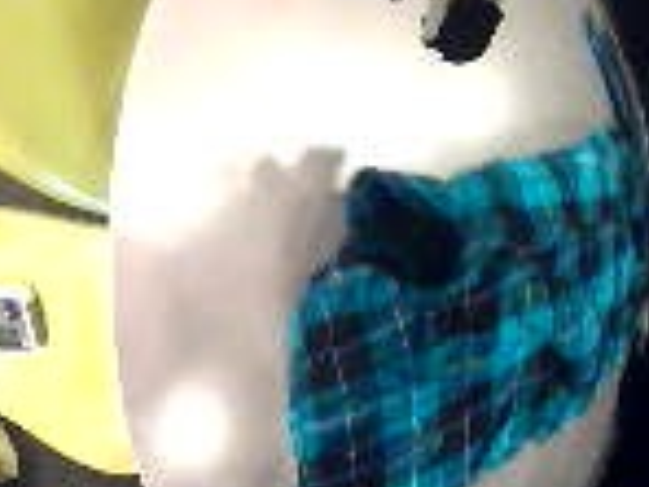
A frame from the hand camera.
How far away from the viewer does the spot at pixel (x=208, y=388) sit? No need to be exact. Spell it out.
twenty-one centimetres
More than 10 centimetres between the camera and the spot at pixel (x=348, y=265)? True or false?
true
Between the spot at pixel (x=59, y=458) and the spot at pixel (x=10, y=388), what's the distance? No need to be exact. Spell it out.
eighty-two centimetres
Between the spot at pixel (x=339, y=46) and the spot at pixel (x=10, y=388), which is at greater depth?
the spot at pixel (x=10, y=388)
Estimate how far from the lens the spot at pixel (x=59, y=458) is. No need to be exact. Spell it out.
ninety-two centimetres
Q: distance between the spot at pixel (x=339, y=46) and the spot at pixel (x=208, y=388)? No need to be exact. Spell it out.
twenty-three centimetres
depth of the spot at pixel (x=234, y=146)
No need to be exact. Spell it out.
twenty centimetres
